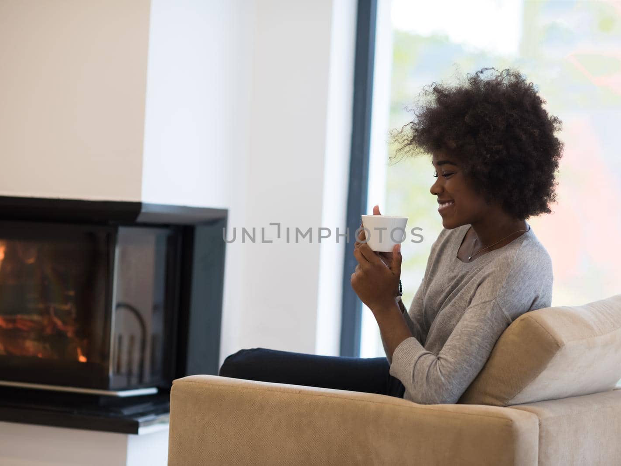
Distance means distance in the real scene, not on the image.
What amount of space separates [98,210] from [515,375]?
256 centimetres

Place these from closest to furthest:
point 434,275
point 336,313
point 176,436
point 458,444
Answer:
point 458,444
point 176,436
point 434,275
point 336,313

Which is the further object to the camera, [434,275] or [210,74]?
[210,74]

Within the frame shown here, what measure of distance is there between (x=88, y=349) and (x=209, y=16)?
4.15 ft

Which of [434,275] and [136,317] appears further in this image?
[136,317]

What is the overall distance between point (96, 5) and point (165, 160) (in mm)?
566

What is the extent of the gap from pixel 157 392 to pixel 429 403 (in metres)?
2.93

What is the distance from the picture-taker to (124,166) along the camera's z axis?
4821 mm

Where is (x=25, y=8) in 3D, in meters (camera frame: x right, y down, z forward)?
(-0.95, -0.75, 4.93)

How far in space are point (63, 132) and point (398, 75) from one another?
1.83 m

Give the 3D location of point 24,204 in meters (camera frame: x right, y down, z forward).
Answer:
(-0.95, -0.09, 4.92)

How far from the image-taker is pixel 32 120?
4902 mm

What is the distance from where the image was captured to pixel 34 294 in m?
5.28

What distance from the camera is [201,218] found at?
541cm

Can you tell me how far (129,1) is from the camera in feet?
15.8

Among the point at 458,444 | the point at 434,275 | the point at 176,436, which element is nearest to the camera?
the point at 458,444

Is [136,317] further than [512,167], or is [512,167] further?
[136,317]

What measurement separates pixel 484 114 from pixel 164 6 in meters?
2.12

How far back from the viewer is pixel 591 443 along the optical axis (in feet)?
8.64

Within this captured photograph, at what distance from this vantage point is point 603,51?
5.43m

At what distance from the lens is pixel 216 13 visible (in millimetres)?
5401

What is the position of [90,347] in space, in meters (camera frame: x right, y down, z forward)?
(-0.77, 0.40, 5.16)

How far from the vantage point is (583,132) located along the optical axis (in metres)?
5.50
